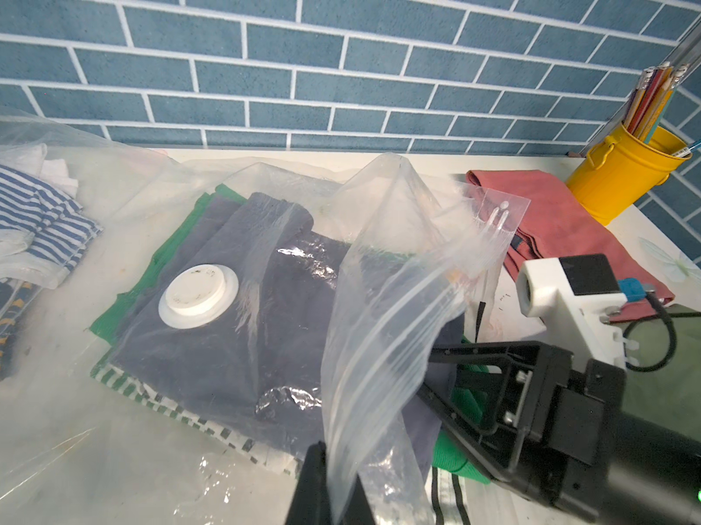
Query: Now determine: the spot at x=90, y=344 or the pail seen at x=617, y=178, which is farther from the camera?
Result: The pail seen at x=617, y=178 is further away.
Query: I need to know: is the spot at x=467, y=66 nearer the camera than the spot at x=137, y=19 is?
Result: no
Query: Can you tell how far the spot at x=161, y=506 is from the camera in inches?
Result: I'd say 7.1 inches.
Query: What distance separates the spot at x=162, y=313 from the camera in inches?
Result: Its depth is about 8.4 inches.
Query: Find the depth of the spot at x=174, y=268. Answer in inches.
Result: Close to 9.9 inches.
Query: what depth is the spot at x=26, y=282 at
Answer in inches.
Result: 8.9 inches, roughly.
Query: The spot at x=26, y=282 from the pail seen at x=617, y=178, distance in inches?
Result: Somewhere around 27.4 inches.
